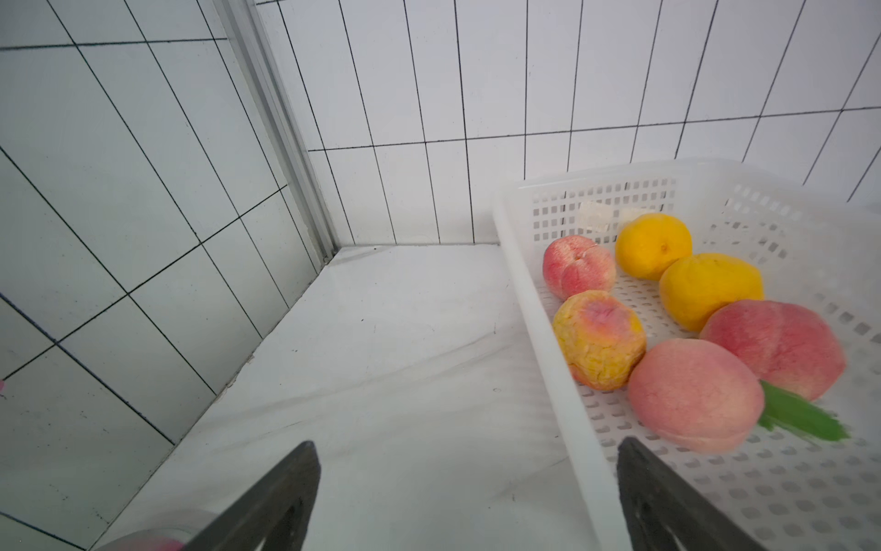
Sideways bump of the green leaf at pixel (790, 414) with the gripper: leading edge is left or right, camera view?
right
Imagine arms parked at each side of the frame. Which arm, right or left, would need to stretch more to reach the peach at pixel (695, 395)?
left
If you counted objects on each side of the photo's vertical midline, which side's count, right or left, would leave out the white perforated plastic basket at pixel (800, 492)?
left
